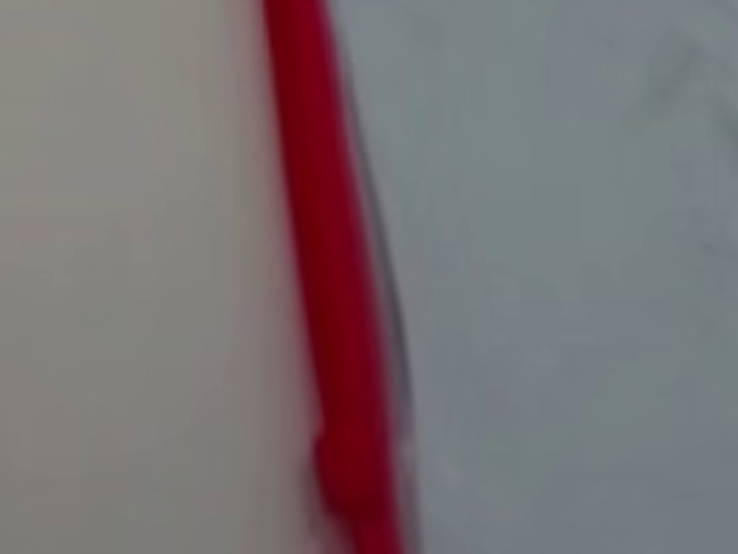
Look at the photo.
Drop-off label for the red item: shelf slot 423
**depth from camera for the spot seen at column 736, row 371
A rough figure will do. Spell it out.**
Thirty centimetres.

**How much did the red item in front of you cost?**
Can't tell from the photo

**Depth to the spot seen at column 301, row 114, please. A rough figure will do. Spell it out.**
Twenty-six centimetres.

**Distance from the spot seen at column 736, row 371 to the spot seen at column 301, row 114? A rough figure will do. Spell it out.**
Nine centimetres.

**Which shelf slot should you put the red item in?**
The red item should go in shelf slot 423.

**Compute the depth of the point at column 702, row 473 in camera coordinates. A rough figure will do. Spell it out.**
Twenty-eight centimetres.

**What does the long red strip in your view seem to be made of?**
Possibly plastic

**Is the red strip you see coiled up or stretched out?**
Stretched out

